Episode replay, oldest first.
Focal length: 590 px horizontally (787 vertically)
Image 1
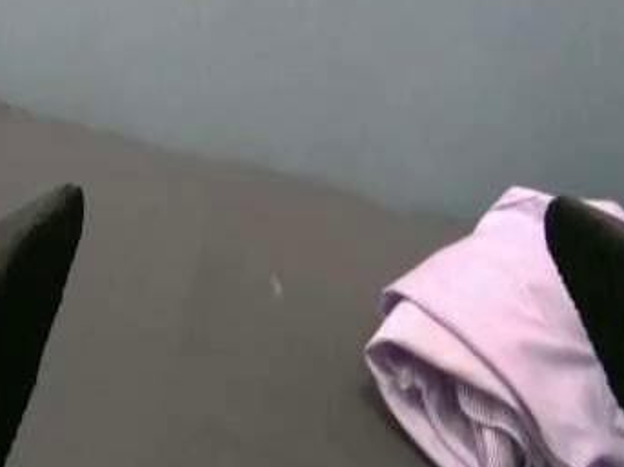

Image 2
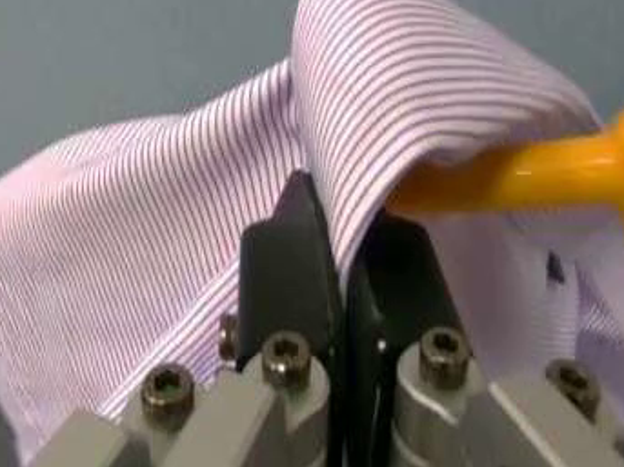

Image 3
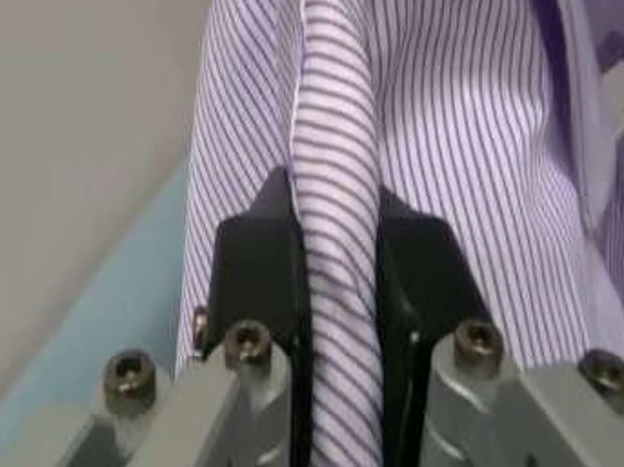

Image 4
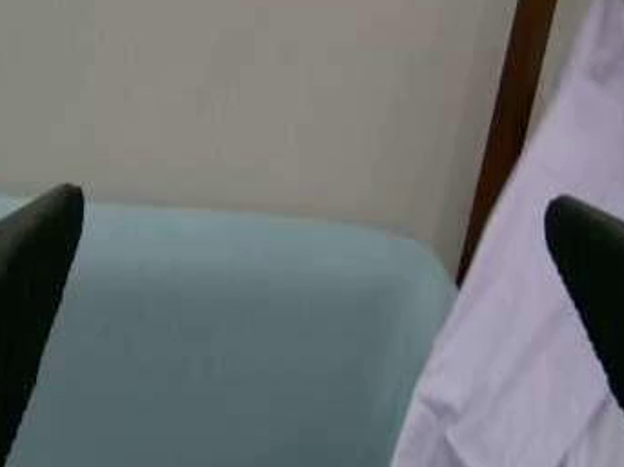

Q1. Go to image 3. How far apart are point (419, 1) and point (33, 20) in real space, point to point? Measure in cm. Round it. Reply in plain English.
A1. Point (419, 1) and point (33, 20) are 57 cm apart.

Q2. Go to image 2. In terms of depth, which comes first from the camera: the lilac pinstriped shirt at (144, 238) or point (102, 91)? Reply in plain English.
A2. From the camera's viewpoint, the closer of the lilac pinstriped shirt at (144, 238) and point (102, 91) is the lilac pinstriped shirt at (144, 238).

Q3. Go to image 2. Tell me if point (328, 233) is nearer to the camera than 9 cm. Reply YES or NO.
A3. NO

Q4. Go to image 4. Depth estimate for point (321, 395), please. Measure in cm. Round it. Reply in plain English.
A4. Relative to the camera, point (321, 395) sits at a depth of 78 cm.

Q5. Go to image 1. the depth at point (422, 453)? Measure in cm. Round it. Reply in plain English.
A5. The camera sees point (422, 453) at a depth of 40 cm.

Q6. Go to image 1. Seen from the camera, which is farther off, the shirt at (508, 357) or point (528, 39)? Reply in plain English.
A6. For the shirt at (508, 357) versus point (528, 39), the deeper object is point (528, 39).

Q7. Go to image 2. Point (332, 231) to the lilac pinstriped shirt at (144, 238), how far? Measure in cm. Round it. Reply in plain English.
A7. The segment joining point (332, 231) and the lilac pinstriped shirt at (144, 238) has a length of 7 cm.

